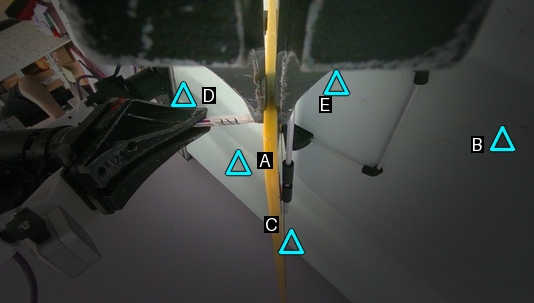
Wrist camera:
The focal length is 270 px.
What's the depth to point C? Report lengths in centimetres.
~68.3 cm
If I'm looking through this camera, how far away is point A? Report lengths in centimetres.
~61.2 cm
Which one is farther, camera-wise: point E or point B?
Point E
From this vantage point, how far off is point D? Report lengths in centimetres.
~58.9 cm
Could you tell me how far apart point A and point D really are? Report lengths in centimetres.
~19.2 cm
